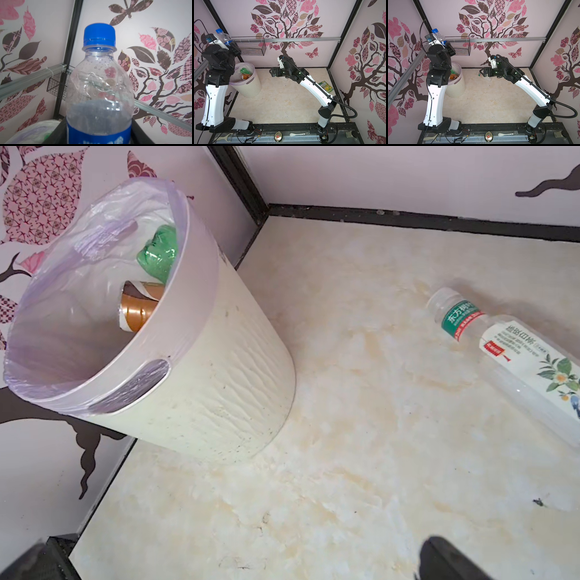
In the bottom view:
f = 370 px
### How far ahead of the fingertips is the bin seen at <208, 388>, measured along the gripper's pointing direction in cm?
27.2 cm.

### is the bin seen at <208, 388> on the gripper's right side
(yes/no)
No.

